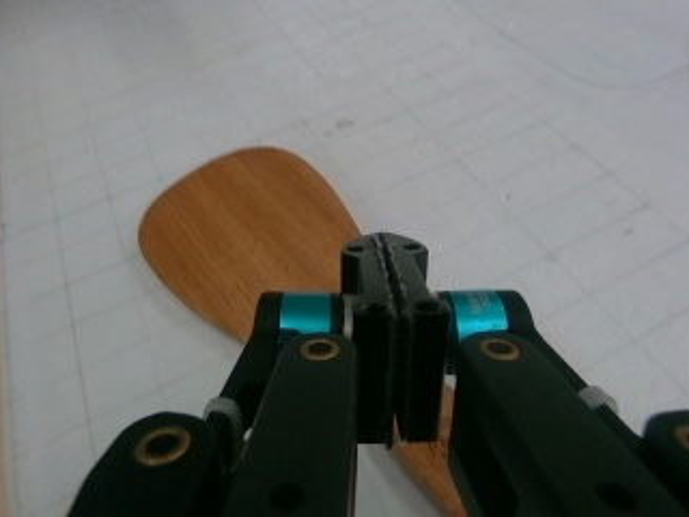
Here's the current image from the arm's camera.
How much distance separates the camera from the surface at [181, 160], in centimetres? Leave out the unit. 21.6
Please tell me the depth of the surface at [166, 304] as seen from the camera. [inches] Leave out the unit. 6.7
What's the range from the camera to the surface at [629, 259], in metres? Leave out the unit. 0.169
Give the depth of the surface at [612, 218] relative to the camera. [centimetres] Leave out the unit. 18.0
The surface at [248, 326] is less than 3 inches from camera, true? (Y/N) N
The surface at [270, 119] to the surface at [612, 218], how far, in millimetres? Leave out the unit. 156
